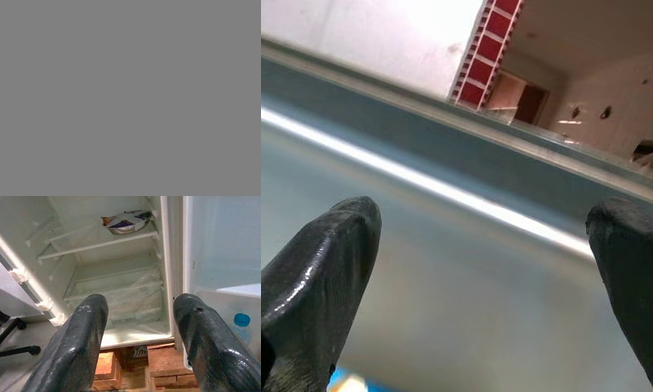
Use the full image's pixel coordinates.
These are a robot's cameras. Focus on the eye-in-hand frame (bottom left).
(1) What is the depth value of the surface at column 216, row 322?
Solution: 6.5 cm
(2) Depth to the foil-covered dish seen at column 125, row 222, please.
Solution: 48.9 cm
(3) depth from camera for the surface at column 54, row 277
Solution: 58.5 cm
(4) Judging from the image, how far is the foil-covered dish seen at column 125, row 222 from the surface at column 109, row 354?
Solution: 52.4 cm
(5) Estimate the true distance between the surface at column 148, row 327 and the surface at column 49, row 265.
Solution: 44.4 cm
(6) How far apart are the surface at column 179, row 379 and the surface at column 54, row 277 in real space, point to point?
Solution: 62.0 cm
